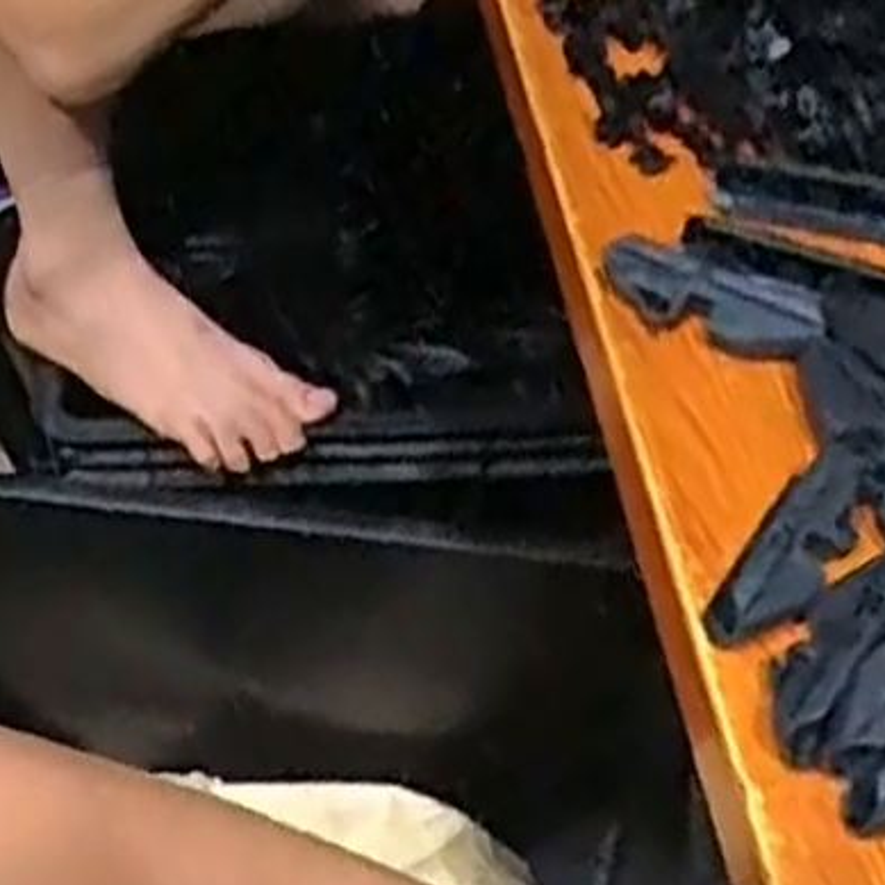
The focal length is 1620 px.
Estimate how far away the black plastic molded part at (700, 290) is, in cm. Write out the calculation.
Edges: (603, 264), (823, 335)
Real size ~ 7.6 cm
Size in pixels = sqrt((823 - 603)**2 + (335 - 264)**2) = 231 px
Distance = focal length * real size / size in pixels = 1620 * 7.6 / 231 = 53.3 cm
